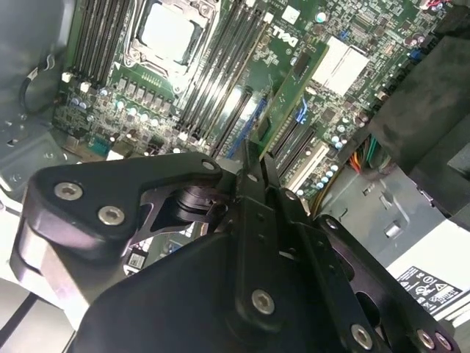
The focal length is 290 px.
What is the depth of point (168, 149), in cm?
35.0
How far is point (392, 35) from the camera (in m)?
0.27
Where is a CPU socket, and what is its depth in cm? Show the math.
Position in the image: (170, 40)
Opposite edges: (138, 21), (204, 50)
Size in the image = sqrt((204 - 138)^2 + (50 - 21)^2) = 72 px
Real size ≈ 6.8 cm
Distance = focal length * real size / size in the image = 290 * 6.8 / 72 = 27.4 cm
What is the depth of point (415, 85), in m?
0.25
